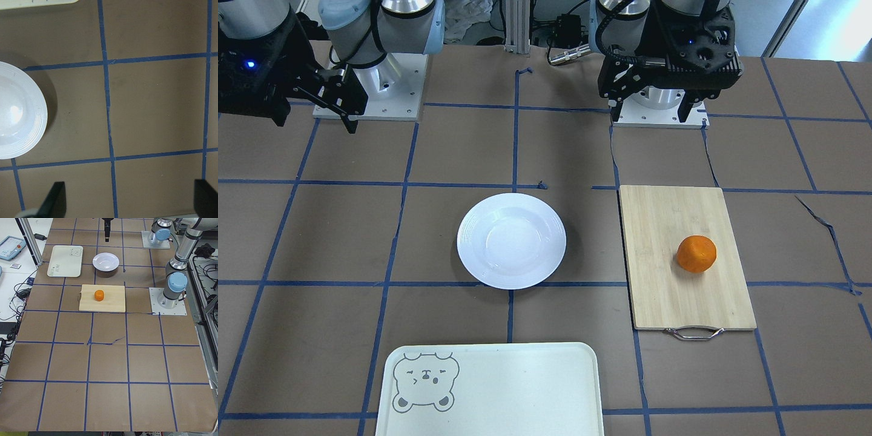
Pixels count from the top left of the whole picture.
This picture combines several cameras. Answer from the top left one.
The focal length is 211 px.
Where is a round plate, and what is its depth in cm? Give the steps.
Pixel: (3, 116)
Edge pixels: (6, 63), (6, 158)
Span in pixels = 158 - 63 = 95 px
Physical span: about 21.6 cm
Distance = focal length * physical span / span in pixels = 211 * 21.6 / 95 = 48.0 cm
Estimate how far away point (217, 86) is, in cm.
50.2
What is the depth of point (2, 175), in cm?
53.1
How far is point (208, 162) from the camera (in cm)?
54.9
